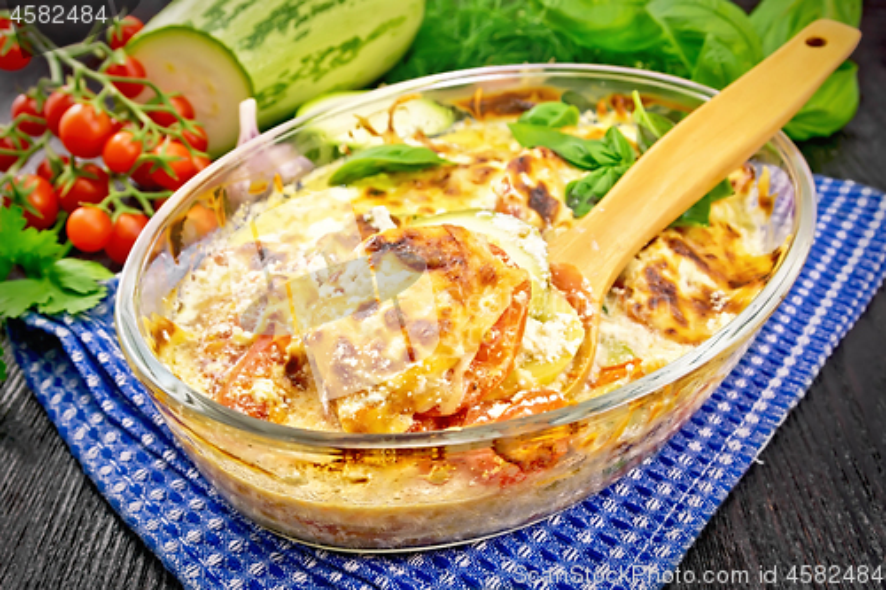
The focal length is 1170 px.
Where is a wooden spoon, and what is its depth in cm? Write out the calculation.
Location: (695, 165)
Opposite edges: (571, 388), (837, 23)
Size in the image = √((837 - 571)² + (388 - 23)²) = 452 px
True size ≈ 18.8 cm
Distance = focal length × true size / size in the image = 1170 × 18.8 / 452 = 48.7 cm
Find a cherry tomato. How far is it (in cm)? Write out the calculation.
Location: (85, 130)
Opposite edges: (73, 107), (96, 156)
Size in the image = √((96 - 73)² + (156 - 107)²) = 54 px
True size ≈ 2.7 cm
Distance = focal length × true size / size in the image = 1170 × 2.7 / 54 = 58.5 cm
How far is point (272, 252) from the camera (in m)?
0.48
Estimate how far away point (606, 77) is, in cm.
56.9
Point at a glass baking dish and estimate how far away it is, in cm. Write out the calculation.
Location: (456, 458)
Opposite edges: (158, 404), (785, 293)
Size in the image = √((785 - 158)² + (404 - 293)²) = 637 px
True size ≈ 21.6 cm
Distance = focal length × true size / size in the image = 1170 × 21.6 / 637 = 39.7 cm
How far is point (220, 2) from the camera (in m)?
0.65
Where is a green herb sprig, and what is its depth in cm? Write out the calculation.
Location: (385, 162)
Opposite edges: (330, 178), (450, 162)
Size in the image = √((450 - 330)² + (178 - 162)²) = 121 px
True size ≈ 5.4 cm
Distance = focal length × true size / size in the image = 1170 × 5.4 / 121 = 52.2 cm
